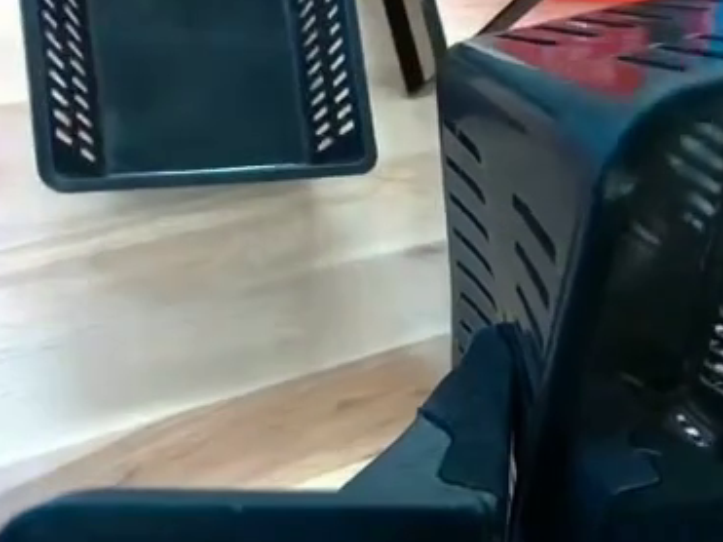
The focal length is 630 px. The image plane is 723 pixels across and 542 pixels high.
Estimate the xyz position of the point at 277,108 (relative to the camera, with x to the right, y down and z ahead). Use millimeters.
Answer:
(-37, -75, 298)

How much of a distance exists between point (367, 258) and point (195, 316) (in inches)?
3.14

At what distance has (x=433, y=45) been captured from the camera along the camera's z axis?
28.2cm

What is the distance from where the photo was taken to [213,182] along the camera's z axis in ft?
0.82

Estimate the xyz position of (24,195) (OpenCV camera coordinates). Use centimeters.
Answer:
(-13.1, -3.0, 27.3)

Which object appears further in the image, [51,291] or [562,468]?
[51,291]

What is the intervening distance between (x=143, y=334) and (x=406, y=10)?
19.8cm

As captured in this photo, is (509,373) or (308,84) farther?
(308,84)

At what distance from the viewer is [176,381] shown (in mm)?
280

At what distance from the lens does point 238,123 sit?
0.963 ft

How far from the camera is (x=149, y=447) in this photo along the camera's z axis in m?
0.28

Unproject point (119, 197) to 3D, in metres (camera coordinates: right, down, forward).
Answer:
(-0.099, -0.031, 0.282)

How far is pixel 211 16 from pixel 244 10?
15 mm

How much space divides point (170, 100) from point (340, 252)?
9.8cm

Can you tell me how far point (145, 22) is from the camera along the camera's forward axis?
28.8 cm

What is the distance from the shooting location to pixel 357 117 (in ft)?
0.84

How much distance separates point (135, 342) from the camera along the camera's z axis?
27.8 centimetres

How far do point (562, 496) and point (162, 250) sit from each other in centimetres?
23.8

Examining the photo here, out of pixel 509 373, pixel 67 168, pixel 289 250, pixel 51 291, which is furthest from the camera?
pixel 289 250

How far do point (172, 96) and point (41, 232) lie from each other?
0.08 metres

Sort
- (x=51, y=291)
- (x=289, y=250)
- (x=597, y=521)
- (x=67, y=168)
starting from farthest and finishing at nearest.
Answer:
1. (x=289, y=250)
2. (x=51, y=291)
3. (x=67, y=168)
4. (x=597, y=521)

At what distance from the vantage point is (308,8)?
11.34 inches

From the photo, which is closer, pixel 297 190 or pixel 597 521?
pixel 597 521
